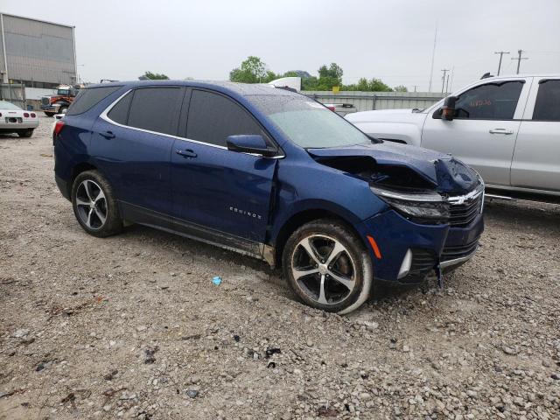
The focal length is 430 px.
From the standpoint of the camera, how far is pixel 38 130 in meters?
18.5

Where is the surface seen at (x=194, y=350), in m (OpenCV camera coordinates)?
(-0.56, 0.92, 2.78)

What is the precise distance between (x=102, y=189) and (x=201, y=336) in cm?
234

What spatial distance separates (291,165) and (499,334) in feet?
6.42

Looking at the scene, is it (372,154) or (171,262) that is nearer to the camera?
(372,154)

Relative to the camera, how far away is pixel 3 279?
147 inches

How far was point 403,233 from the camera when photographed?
288 centimetres

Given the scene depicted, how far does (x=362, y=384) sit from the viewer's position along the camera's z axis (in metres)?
2.52

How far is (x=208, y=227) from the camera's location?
3795 mm

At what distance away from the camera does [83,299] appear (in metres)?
3.42

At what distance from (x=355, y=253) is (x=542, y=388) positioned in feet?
4.43

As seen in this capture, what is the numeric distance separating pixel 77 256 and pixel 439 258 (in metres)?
3.41

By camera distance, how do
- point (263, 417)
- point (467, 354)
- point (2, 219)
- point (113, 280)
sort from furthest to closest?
point (2, 219) → point (113, 280) → point (467, 354) → point (263, 417)

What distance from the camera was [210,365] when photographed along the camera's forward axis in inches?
104

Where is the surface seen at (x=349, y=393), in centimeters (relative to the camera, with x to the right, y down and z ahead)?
(40, 105, 244)

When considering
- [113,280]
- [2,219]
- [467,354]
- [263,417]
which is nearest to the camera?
[263,417]

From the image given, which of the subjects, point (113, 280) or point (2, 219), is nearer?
point (113, 280)

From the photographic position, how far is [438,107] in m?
6.11

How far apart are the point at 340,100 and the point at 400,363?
15675 mm

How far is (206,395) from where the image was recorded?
2.38m

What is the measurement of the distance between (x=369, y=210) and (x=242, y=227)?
113cm

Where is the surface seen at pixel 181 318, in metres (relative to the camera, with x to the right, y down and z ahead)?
(-0.73, 0.81, 3.16)

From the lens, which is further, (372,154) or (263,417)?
(372,154)
